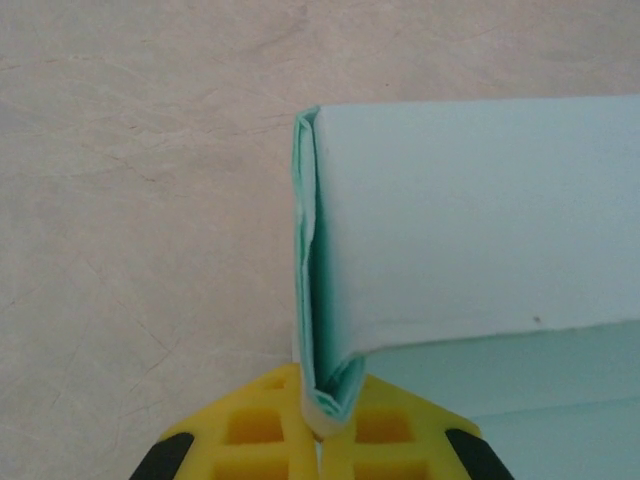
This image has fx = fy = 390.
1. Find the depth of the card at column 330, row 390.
6.4 cm
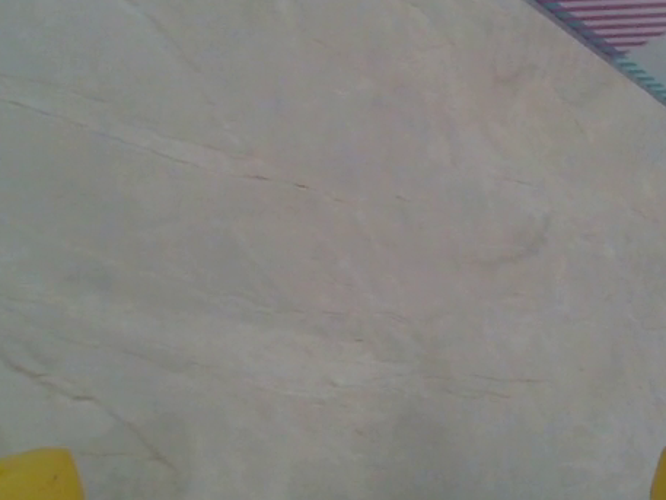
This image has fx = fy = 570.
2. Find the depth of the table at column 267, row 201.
18.3 cm
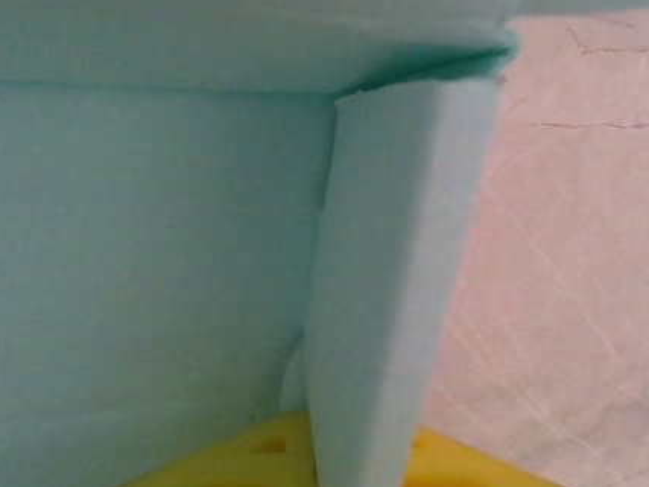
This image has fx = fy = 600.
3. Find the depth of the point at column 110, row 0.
7.3 cm
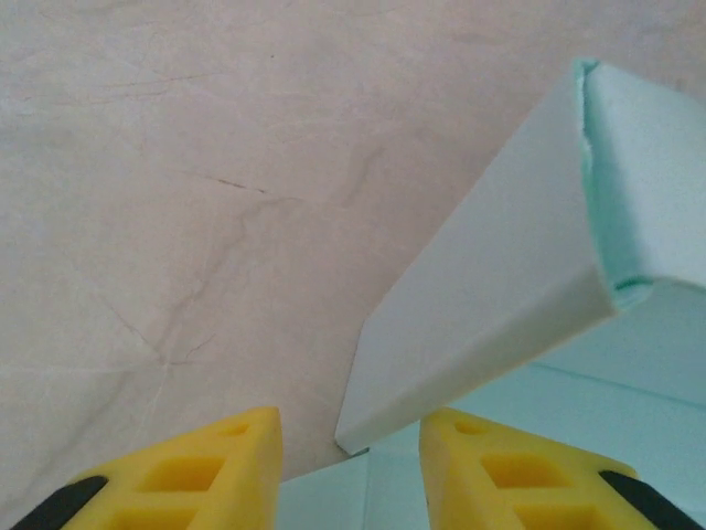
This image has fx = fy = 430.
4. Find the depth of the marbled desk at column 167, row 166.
15.5 cm
